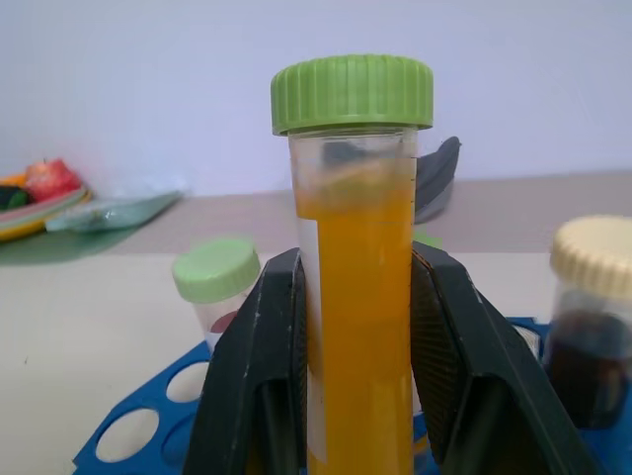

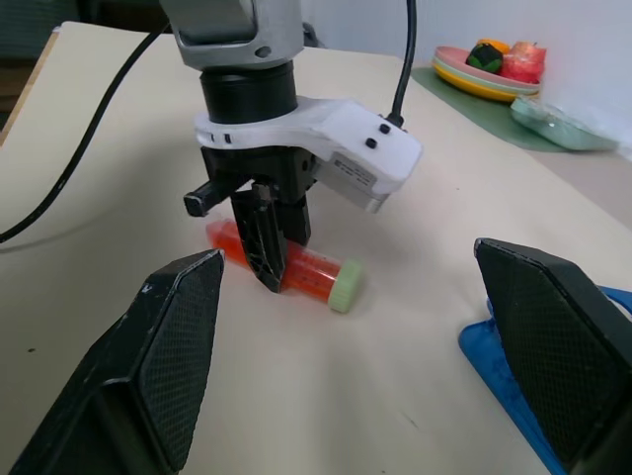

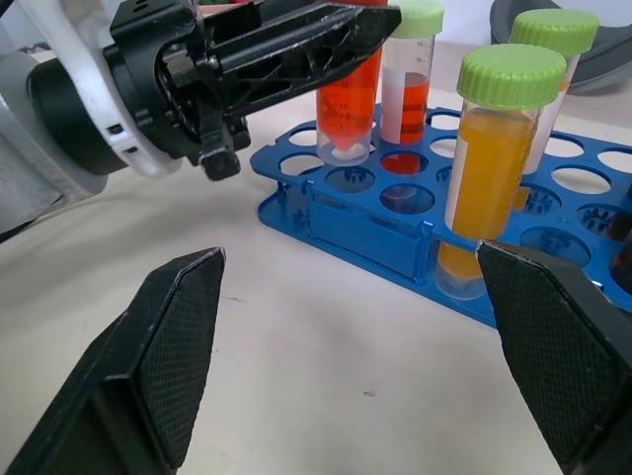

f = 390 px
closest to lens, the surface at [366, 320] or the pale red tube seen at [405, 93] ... The surface at [366, 320]
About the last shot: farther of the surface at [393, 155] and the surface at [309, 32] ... The surface at [393, 155]
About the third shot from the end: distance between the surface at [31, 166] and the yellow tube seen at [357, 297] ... 746 mm
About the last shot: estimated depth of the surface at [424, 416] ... 155 mm
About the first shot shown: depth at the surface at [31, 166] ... 639 mm
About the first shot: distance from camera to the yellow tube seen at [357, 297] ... 75 mm
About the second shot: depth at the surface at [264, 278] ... 249 mm
